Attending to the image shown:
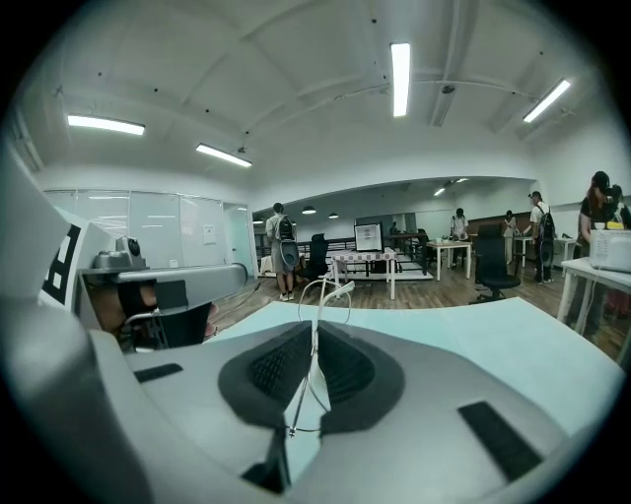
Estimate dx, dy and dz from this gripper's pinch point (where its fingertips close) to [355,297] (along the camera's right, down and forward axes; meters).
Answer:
(0.695, 0.755, 2.249)

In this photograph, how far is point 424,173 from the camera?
7.988ft

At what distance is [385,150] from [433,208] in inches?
117.14

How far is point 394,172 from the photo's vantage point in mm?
2686

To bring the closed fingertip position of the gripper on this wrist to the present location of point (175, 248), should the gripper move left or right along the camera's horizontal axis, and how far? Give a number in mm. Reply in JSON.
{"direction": "left", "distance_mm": 2809}

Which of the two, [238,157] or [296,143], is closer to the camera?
[238,157]

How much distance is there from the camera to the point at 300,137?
3.117 m

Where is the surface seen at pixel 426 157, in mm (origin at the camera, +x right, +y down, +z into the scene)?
(2327, -1896, 2355)

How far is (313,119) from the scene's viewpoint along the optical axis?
8.434 feet

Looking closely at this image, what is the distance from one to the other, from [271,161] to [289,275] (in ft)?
10.836

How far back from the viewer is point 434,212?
414.8 centimetres

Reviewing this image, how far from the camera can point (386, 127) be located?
253.3 cm

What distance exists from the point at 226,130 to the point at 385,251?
12.891 feet

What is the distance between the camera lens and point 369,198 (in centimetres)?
500.3

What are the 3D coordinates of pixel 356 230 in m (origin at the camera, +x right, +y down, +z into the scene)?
(0.735, -0.321, 2.510)

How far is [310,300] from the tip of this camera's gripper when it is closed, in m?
2.451

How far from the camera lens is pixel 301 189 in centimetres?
360.2

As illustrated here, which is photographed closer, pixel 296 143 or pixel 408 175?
pixel 408 175

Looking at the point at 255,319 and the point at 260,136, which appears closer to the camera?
the point at 255,319

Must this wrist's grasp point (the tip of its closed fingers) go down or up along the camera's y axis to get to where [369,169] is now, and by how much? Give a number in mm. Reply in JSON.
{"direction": "up", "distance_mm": 1780}

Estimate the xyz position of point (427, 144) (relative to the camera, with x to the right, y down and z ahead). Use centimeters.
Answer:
(238.7, -222.0, 228.3)

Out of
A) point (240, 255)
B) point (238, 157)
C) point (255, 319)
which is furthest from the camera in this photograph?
point (240, 255)

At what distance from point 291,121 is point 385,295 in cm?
386.3

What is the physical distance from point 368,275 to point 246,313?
8.364 ft

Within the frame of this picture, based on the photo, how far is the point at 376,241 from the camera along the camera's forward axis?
7.612ft

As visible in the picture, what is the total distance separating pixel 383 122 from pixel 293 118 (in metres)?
1.967

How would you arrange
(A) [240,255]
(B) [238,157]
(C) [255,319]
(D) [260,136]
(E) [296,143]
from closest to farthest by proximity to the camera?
(C) [255,319]
(B) [238,157]
(D) [260,136]
(E) [296,143]
(A) [240,255]
